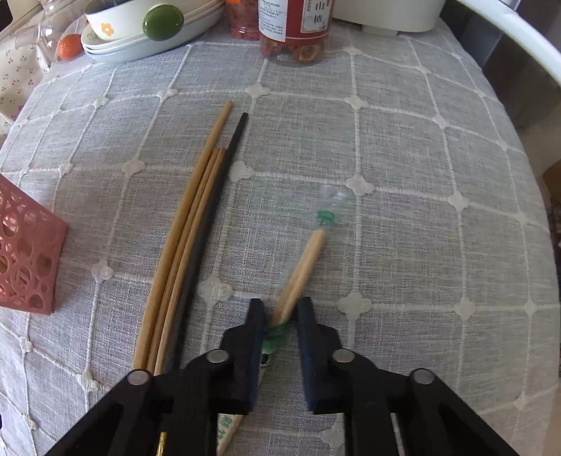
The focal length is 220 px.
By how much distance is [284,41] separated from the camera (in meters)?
0.155

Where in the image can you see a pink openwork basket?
[27, 253]

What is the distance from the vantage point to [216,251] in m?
0.131

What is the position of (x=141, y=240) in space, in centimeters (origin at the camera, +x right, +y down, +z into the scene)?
(-8.2, 0.4, 13.2)

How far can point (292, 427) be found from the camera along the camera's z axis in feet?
0.333

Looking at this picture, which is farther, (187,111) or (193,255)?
(187,111)

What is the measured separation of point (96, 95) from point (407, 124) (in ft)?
0.919

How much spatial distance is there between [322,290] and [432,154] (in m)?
0.127

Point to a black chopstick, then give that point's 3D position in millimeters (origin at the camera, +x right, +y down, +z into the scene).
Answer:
(214, 210), at (-38, -13, 137)

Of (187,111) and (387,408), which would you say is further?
(187,111)

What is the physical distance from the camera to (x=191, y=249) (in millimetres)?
128

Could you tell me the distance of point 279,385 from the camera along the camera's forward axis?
11.0 cm

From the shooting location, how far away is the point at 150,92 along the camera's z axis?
0.167 meters

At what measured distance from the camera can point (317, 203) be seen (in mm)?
141

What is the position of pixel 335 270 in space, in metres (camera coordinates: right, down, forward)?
(0.028, 0.019, 0.129)

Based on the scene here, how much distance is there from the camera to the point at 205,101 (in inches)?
6.44

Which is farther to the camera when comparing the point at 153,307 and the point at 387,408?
the point at 153,307

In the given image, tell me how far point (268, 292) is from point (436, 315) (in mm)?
97

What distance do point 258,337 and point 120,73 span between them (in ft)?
0.870
